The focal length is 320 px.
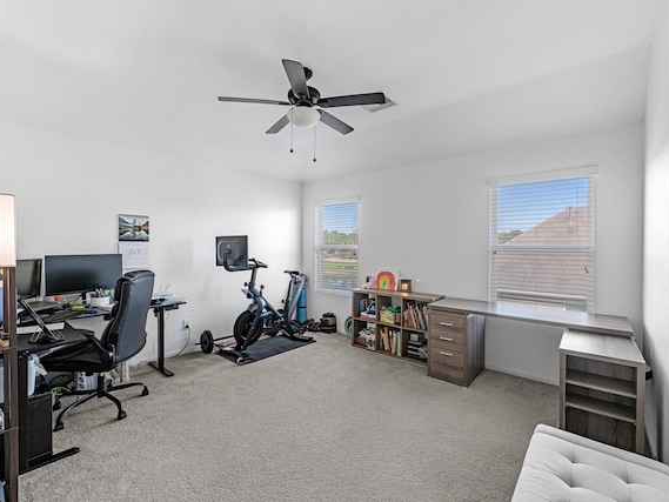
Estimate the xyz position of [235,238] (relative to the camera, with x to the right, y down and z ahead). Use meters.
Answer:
(-1.40, -0.18, 4.48)

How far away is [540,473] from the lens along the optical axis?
1420 mm

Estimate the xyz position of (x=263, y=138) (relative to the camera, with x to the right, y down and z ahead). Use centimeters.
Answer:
(-83, -131, 372)

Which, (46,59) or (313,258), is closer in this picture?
(46,59)

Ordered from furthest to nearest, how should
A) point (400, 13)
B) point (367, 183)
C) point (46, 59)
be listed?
point (367, 183) → point (46, 59) → point (400, 13)

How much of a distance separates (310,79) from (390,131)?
1370 millimetres

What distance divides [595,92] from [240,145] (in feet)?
11.3

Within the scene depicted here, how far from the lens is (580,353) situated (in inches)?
83.9

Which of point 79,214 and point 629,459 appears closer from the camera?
point 629,459

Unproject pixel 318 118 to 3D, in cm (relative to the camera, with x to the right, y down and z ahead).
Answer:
(-13, -97, 234)

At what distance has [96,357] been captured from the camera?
255 cm

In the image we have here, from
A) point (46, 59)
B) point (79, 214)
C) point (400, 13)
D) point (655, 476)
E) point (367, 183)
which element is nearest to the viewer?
point (655, 476)

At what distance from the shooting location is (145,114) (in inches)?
118

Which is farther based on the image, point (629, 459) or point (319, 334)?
point (319, 334)

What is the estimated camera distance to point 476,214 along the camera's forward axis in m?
3.84

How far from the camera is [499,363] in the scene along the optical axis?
368 centimetres

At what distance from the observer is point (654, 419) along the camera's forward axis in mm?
2181

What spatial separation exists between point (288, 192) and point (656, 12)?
454cm

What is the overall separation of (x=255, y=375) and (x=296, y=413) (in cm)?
92

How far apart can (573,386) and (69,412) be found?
3.95 m

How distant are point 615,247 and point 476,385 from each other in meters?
1.83

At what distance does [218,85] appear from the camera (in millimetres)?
2543

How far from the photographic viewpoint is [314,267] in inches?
221
